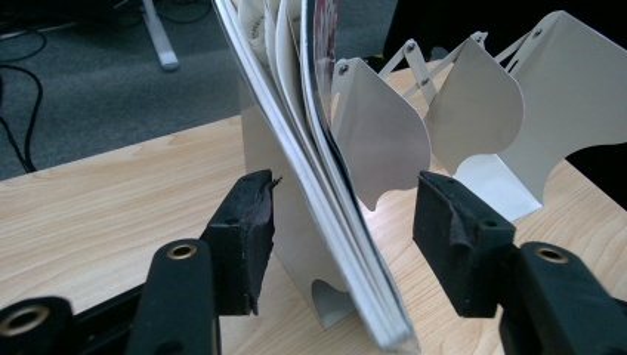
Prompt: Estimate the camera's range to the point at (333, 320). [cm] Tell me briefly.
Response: Maybe 28.5 cm.

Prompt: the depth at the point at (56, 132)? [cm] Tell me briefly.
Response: Estimated at 112.9 cm.

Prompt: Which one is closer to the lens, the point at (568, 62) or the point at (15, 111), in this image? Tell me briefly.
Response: The nearer one is the point at (568, 62).

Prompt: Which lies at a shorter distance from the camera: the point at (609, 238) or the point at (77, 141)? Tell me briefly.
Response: The closer one is the point at (609, 238).

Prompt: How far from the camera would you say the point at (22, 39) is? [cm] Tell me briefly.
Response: I'd say 138.3 cm.

